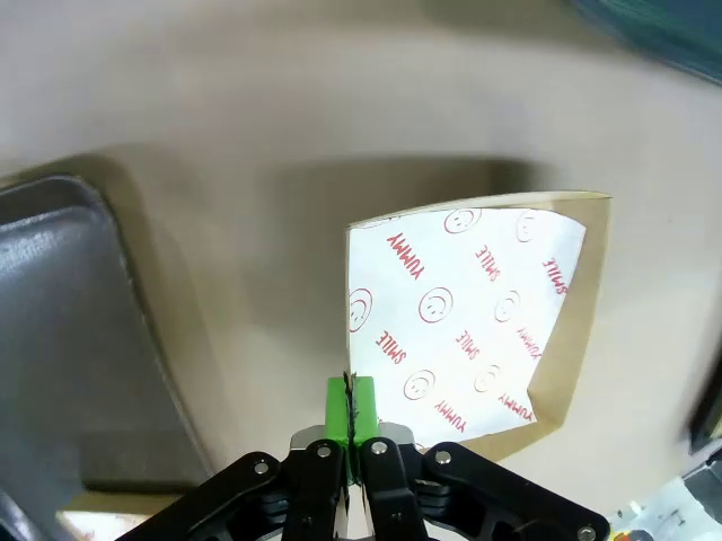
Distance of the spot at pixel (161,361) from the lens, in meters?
0.209m
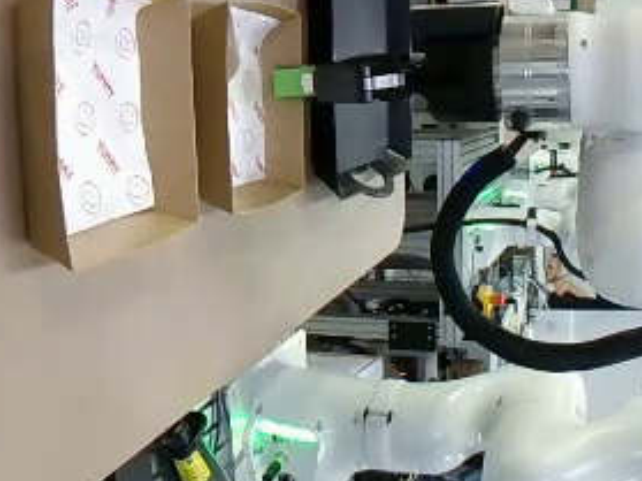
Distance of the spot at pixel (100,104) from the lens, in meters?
0.456m
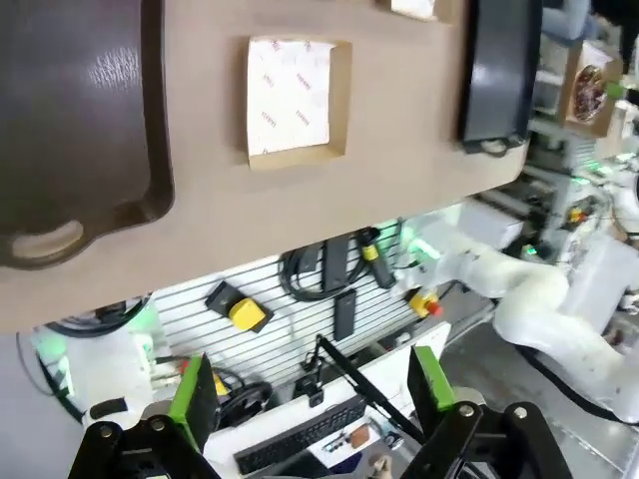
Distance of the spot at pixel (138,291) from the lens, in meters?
0.392m
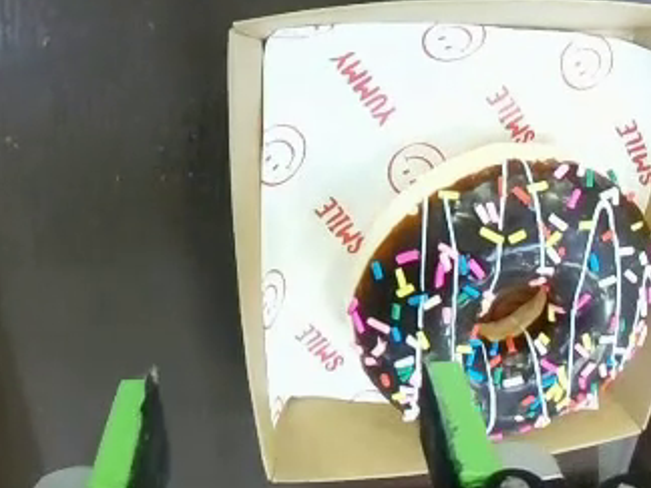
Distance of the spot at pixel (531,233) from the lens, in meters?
0.193m
